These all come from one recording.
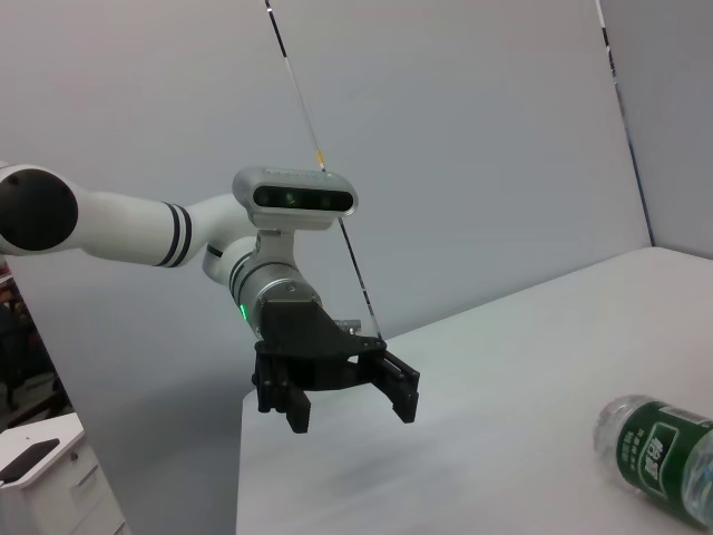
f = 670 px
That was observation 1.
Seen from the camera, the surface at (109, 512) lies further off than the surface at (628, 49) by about 80.7 cm.
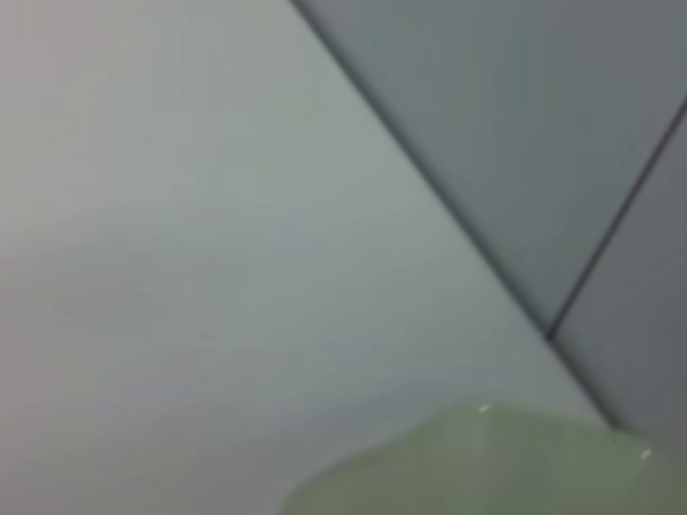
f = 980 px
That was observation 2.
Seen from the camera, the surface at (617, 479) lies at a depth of 40.1 cm.
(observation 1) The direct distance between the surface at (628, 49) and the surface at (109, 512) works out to 151.2 cm.
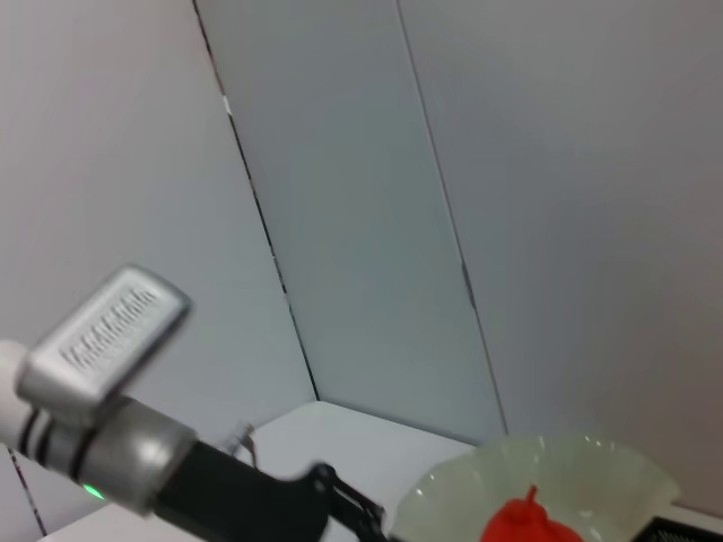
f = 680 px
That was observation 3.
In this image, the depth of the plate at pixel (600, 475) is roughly 58.4 cm.
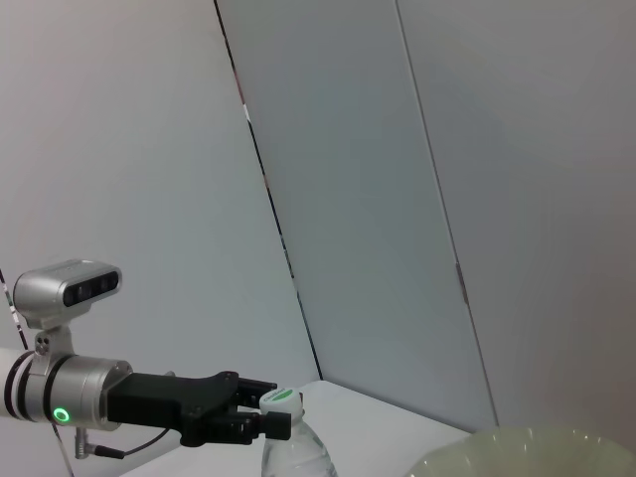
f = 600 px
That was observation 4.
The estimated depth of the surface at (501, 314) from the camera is 63.3 cm.
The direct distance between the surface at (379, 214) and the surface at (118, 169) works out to 38.6 cm.
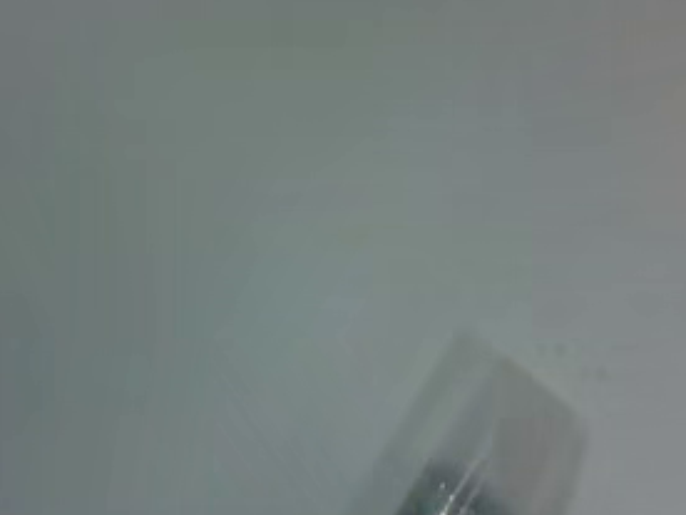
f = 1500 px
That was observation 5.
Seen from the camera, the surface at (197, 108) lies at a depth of 22.9 cm.
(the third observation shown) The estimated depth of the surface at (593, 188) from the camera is 54.8 cm.
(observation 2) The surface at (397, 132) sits 57.7 cm from the camera.
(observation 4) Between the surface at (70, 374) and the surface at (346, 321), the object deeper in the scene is the surface at (346, 321).
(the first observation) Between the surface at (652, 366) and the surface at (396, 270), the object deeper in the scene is the surface at (396, 270).
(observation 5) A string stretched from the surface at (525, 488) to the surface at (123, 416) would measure 5.9 cm.
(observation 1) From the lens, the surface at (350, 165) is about 86.0 cm away.
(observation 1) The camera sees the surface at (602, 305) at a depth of 79.7 cm.
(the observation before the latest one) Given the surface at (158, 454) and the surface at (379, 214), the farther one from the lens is the surface at (158, 454).
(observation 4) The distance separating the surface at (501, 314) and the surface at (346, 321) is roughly 31.4 cm.
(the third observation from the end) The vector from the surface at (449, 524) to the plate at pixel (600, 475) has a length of 13.5 cm.
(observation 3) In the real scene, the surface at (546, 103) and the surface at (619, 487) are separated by 31.9 cm, point to point.
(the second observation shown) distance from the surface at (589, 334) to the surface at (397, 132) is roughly 17.5 cm
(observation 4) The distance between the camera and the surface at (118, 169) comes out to 86.7 cm.
